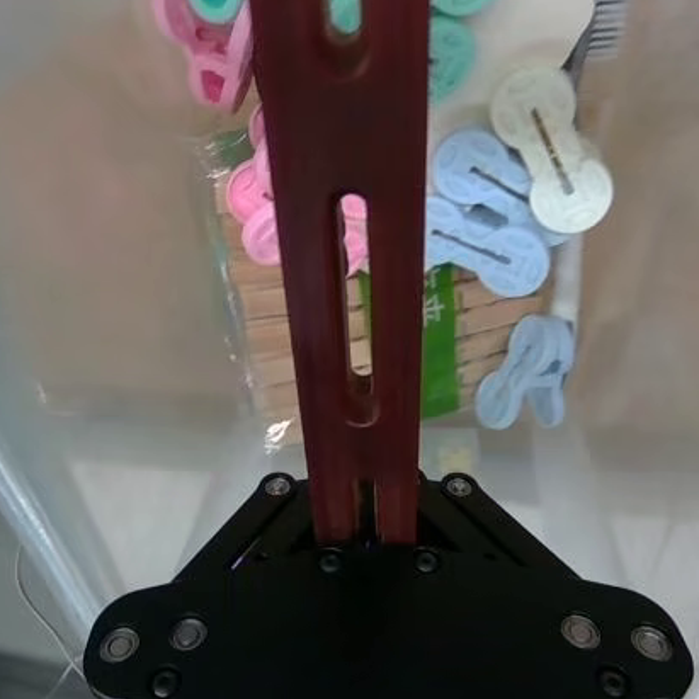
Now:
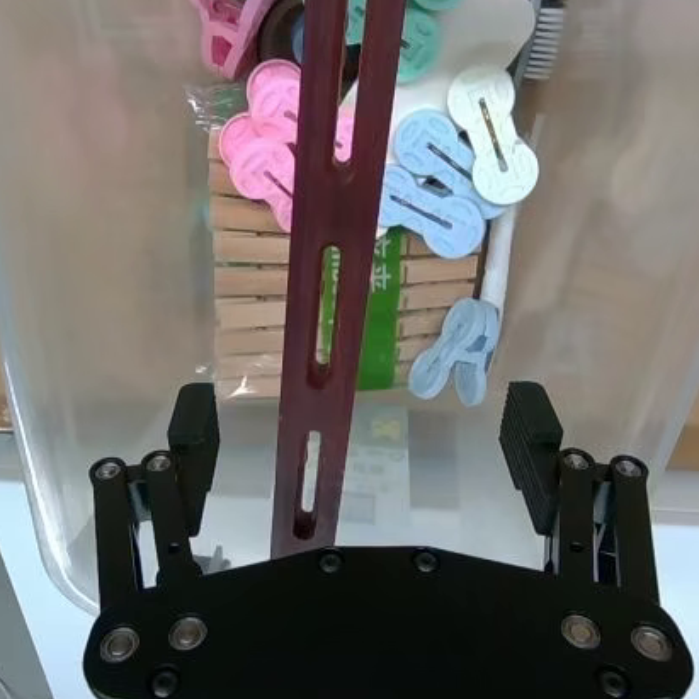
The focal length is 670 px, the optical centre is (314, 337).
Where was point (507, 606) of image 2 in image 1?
on the gripper
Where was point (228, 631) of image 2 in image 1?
on the gripper
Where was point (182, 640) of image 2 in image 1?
on the gripper
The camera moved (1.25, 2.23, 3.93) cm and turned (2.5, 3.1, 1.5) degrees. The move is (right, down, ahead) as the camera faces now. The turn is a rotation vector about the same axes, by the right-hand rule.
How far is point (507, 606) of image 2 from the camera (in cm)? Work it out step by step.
Match in image 1: it moves with the camera, so can't triangulate
Estimated depth ≈ 11.3 cm
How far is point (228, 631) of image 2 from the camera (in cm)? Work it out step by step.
Match in image 1: it moves with the camera, so can't triangulate
Estimated depth ≈ 11.0 cm
